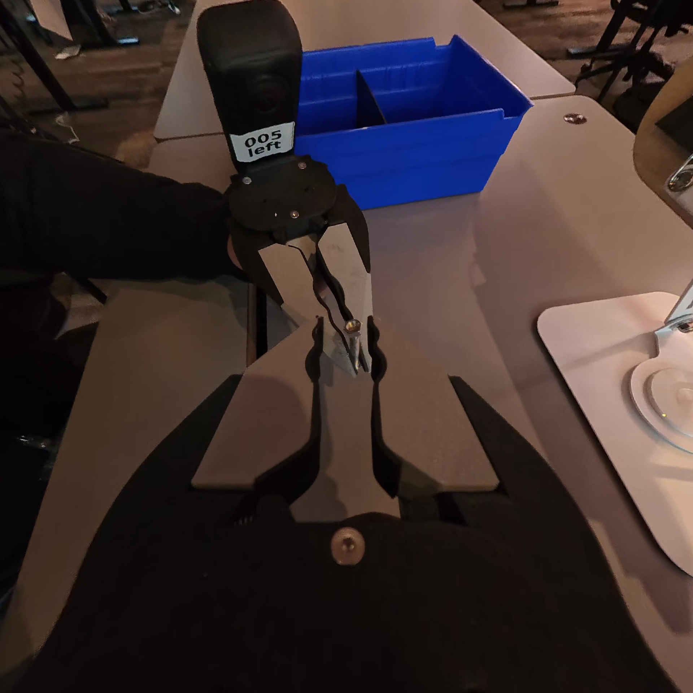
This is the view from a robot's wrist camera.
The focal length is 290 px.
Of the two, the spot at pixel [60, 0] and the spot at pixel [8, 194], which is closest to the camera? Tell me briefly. Pretty sure it's the spot at pixel [8, 194].
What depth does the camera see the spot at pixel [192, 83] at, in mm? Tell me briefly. About 588 millimetres.
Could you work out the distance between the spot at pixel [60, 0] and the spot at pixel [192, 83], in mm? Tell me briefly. ~3682 millimetres
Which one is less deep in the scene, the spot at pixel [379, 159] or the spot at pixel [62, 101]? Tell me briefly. The spot at pixel [379, 159] sits closer.
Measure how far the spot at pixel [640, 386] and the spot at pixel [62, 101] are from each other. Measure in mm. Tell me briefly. I get 3485 millimetres.
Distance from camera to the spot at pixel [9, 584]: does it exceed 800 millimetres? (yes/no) no
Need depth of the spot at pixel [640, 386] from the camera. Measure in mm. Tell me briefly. Roughly 252 millimetres.
